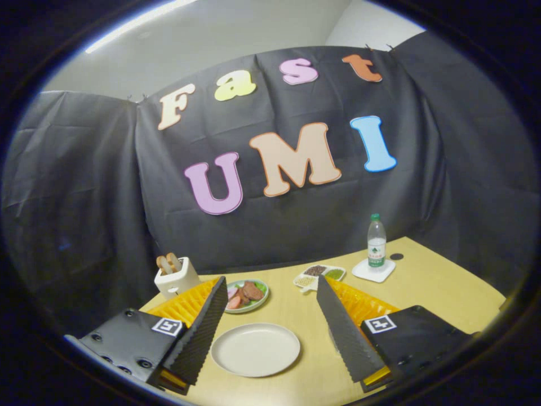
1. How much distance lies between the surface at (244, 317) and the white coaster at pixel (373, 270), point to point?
465 mm.
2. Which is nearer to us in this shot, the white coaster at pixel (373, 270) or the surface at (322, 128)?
The white coaster at pixel (373, 270).
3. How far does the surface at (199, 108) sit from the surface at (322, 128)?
656 mm.
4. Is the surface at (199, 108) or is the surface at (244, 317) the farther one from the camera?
The surface at (199, 108).
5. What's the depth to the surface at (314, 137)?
765 mm.
